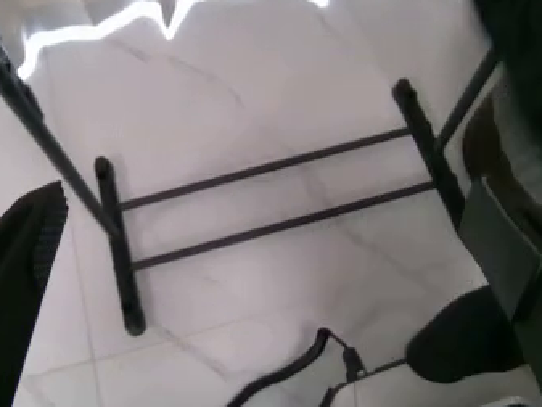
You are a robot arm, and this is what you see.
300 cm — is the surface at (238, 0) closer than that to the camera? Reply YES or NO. YES
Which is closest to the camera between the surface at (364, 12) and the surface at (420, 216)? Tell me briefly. The surface at (420, 216), it seems.
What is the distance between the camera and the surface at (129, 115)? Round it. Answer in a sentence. It's about 121 cm away.
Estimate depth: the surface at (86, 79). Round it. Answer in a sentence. It's roughly 124 cm from the lens.
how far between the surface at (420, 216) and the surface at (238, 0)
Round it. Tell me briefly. Somewhere around 71 cm.
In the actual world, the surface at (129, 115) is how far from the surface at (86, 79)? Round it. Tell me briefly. Approximately 15 cm.
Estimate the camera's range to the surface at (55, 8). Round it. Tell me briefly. 123 cm.
